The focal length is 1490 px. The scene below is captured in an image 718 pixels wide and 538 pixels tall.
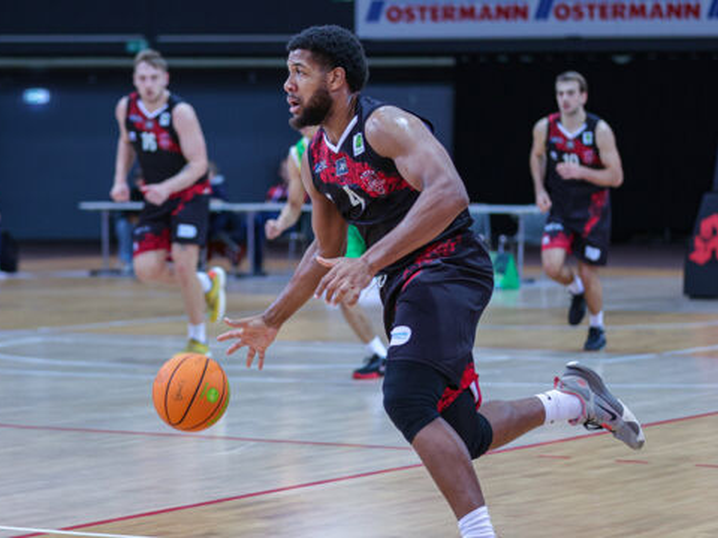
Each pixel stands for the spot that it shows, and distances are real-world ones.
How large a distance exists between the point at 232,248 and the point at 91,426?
1498 cm

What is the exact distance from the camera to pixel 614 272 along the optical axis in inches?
915

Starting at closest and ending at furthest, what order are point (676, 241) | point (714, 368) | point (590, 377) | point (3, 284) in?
point (590, 377) < point (714, 368) < point (3, 284) < point (676, 241)

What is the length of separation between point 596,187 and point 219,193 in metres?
12.5

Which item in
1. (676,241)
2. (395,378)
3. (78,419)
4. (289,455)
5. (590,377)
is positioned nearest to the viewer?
(395,378)

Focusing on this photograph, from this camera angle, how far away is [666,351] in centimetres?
1143

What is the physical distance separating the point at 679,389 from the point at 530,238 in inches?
503

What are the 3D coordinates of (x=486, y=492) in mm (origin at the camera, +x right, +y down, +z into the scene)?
(505, 884, 5874)

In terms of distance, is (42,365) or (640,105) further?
(640,105)

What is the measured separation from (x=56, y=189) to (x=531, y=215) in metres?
14.9

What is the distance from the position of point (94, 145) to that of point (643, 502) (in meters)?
29.1

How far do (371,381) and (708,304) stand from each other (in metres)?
7.46

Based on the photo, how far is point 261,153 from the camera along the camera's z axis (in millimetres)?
33440

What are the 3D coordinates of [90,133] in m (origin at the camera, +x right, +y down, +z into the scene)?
(-6.07, -3.06, 33.60)

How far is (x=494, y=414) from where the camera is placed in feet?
16.7

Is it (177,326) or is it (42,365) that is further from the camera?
(177,326)

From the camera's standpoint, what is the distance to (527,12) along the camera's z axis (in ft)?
90.0

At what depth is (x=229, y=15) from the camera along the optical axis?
30440mm

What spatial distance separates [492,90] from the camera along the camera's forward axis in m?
32.1

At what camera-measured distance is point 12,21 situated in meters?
31.0

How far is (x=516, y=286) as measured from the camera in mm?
19420

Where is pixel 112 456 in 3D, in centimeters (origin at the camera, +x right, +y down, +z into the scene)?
(-114, 87, 686)

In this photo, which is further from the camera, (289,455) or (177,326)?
(177,326)
